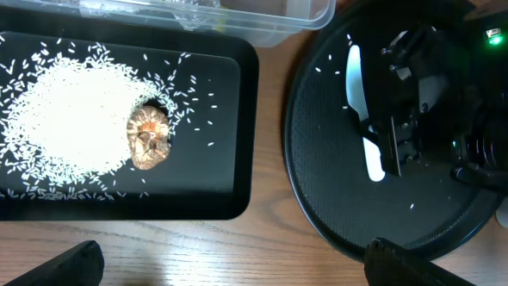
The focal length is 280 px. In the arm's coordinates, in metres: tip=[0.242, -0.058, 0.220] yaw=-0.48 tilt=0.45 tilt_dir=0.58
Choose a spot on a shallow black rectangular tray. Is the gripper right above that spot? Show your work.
Shallow black rectangular tray: at (199, 183)
Spot straight below the gripper: (187, 170)
Offset right in the image ≈ 0.014 m
Offset up in the image ≈ -0.015 m
Image right, in the arm's axes = (cos(yaw), sin(yaw)) = (cos(-0.48), sin(-0.48)) = (0.887, -0.462)
Image up, in the arm's axes = (-sin(yaw), cos(yaw)) = (0.462, 0.887)
Move = offset right * image right + offset up * image up = 0.014 * (0.887, -0.462) + (-0.015) * (0.462, 0.887) = (0.005, -0.020) m
New position = tip + move = (0.242, -0.058) + (0.005, -0.020) = (0.247, -0.078) m
Length of the move = sqrt(0.005^2 + (-0.020)^2) = 0.021 m
Lined up (within 0.02 m)? 0.021 >= 0.02, so no
